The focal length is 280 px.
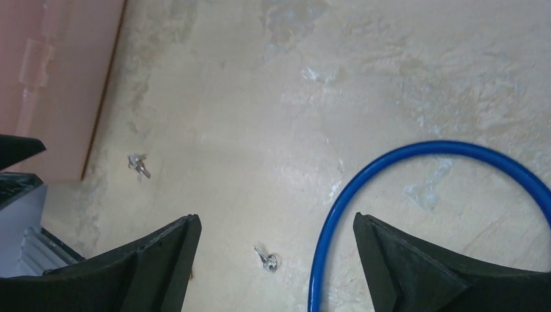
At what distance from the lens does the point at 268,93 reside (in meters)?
0.350

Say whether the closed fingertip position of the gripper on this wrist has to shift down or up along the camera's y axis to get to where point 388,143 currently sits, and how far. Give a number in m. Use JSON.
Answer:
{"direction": "up", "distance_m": 0.042}

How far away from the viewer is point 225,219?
1.187ft

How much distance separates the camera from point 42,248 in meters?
0.608

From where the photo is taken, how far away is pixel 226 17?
40.3 centimetres

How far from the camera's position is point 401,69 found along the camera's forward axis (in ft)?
0.892

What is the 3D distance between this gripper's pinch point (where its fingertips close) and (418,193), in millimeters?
163

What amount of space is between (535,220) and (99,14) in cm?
67.3

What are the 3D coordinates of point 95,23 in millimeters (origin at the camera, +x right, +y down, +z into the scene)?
(-334, -246, 501)

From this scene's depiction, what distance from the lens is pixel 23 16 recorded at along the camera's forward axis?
423 millimetres

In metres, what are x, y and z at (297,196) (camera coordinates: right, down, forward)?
(0.019, 0.041, 0.313)

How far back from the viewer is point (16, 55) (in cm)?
42.5

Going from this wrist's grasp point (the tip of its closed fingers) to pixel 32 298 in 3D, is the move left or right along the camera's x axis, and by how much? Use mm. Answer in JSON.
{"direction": "left", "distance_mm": 41}

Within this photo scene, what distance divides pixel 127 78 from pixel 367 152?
18.20 inches

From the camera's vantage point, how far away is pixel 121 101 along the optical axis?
0.518 metres

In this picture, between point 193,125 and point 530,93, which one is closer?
point 530,93

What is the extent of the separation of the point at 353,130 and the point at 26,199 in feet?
2.493

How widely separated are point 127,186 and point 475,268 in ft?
1.687

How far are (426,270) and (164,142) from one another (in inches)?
16.96

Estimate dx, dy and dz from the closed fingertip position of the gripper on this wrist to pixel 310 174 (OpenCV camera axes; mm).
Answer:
(35, -10, 160)

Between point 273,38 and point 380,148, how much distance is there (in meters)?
0.194

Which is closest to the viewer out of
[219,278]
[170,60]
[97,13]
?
[219,278]

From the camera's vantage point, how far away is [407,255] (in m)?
0.086

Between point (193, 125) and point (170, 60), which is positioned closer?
point (193, 125)

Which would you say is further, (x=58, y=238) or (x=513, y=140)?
(x=58, y=238)

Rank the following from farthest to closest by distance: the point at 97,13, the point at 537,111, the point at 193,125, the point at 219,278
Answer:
the point at 97,13
the point at 193,125
the point at 219,278
the point at 537,111

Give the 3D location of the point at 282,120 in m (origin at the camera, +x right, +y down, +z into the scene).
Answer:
(0.003, -0.046, 0.334)
